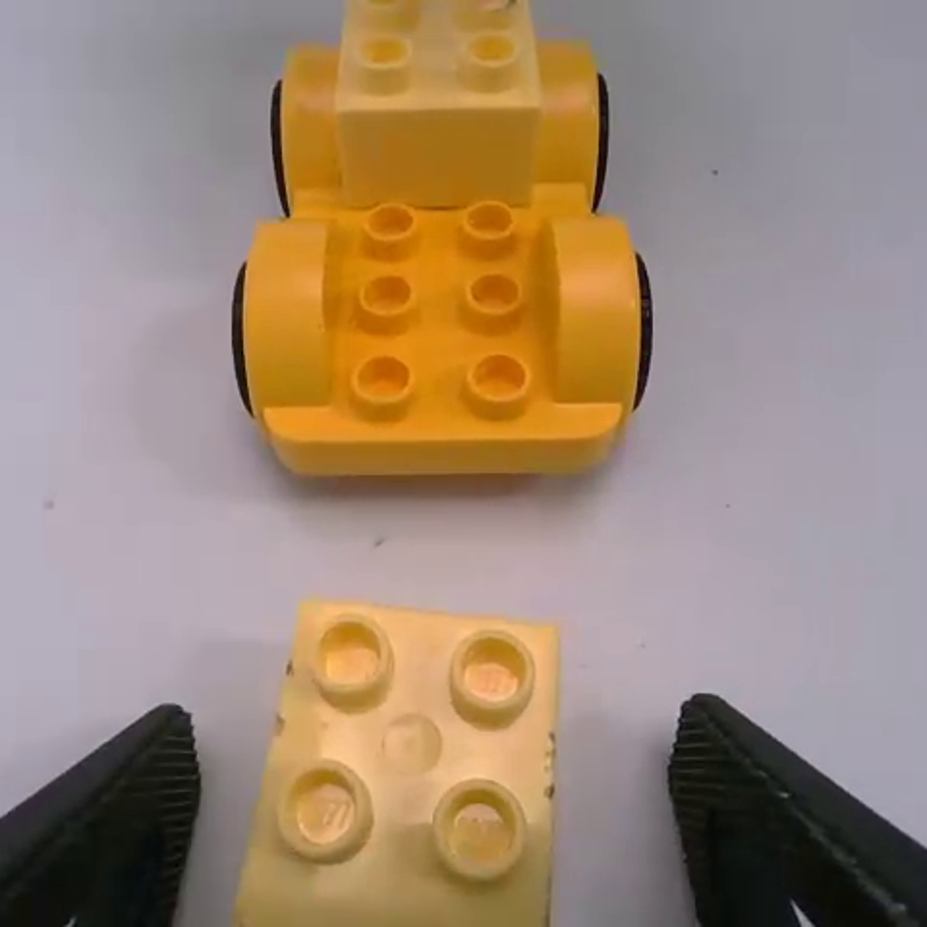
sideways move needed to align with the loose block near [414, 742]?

Left 0.1 in

